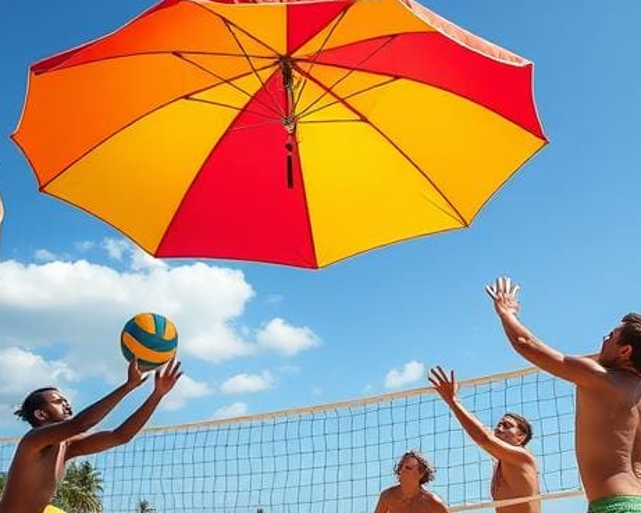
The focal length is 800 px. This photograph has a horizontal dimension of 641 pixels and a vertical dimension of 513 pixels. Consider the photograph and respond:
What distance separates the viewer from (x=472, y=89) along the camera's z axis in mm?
4005

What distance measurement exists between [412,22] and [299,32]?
513mm

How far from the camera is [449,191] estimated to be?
14.9 ft

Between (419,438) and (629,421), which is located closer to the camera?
(629,421)

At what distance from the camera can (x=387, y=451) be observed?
7.57 m

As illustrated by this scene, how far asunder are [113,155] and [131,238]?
491 mm

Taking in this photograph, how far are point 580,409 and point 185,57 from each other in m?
2.45

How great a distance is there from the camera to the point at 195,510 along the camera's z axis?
989cm

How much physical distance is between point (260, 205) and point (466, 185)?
1.15 meters

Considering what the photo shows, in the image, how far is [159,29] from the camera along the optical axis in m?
3.53

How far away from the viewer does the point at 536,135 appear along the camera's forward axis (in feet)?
13.5

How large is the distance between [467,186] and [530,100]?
0.70 m

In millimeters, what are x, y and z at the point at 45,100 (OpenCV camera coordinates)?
(-1316, -736, 3860)

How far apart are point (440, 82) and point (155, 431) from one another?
5.03 m

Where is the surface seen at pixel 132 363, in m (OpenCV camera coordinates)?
(-0.97, 0.55, 4.03)

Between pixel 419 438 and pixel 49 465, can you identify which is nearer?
pixel 49 465

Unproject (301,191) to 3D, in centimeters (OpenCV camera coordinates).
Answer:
(-12, -36, 460)

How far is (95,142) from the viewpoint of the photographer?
426 cm

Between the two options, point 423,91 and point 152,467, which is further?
point 152,467

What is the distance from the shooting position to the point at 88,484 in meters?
55.1

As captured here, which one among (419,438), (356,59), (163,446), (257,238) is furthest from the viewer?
(163,446)

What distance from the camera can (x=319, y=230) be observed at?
4.67m

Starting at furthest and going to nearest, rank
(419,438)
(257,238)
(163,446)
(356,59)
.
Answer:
(163,446) → (419,438) → (257,238) → (356,59)
